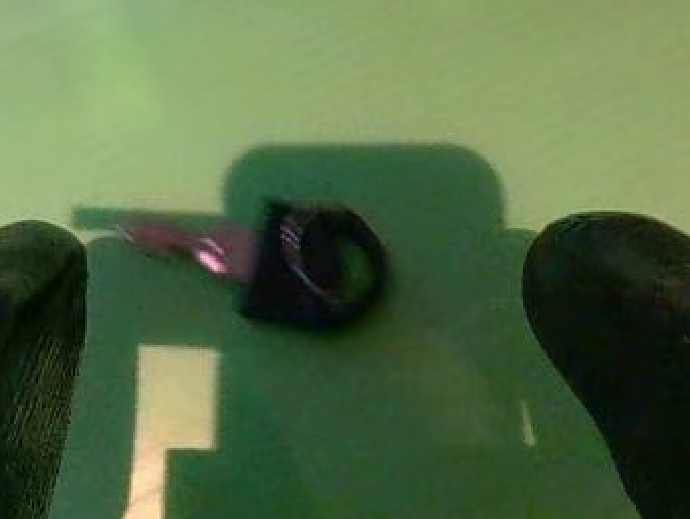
<question>Estimate depth: the black-headed key located at (297, 263). [centimetres] No need to be exact. Format: JSON</question>
<answer>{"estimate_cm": 13}</answer>
<question>Estimate depth: pixel (259, 316). [centimetres] No need to be exact. Format: JSON</question>
<answer>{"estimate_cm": 13}</answer>
<question>Estimate depth: pixel (616, 340). [centimetres] No need to be exact. Format: JSON</question>
<answer>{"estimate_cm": 9}</answer>
<question>Estimate depth: pixel (513, 465). [centimetres] No need to be exact. Format: JSON</question>
<answer>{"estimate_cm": 13}</answer>
